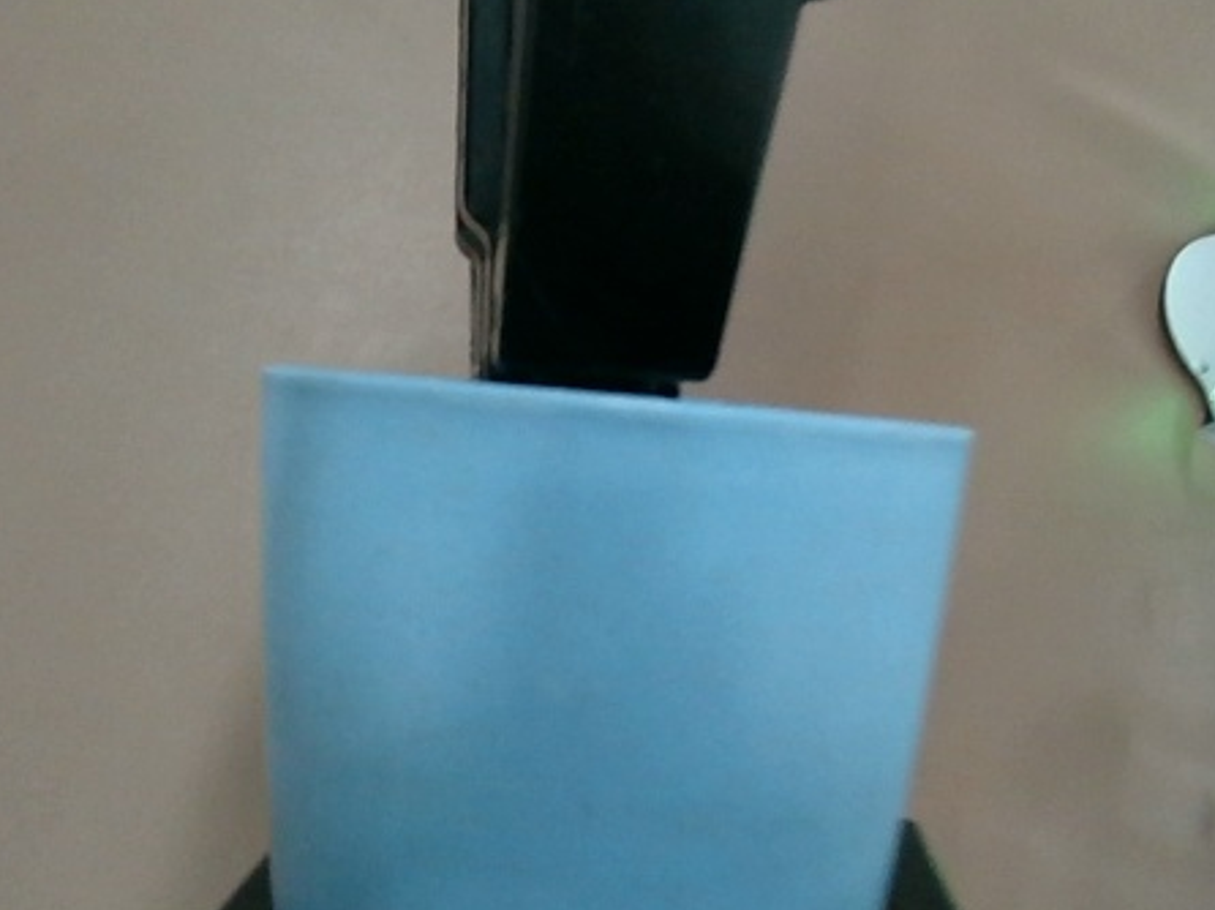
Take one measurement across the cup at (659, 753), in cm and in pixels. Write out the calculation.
Real span ≈ 6.2 cm
Opposite edges: (271, 753), (913, 753)
Span in pixels = 913 − 271 = 642 px
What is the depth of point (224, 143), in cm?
61.6
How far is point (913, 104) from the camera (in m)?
0.786
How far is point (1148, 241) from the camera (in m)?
0.826
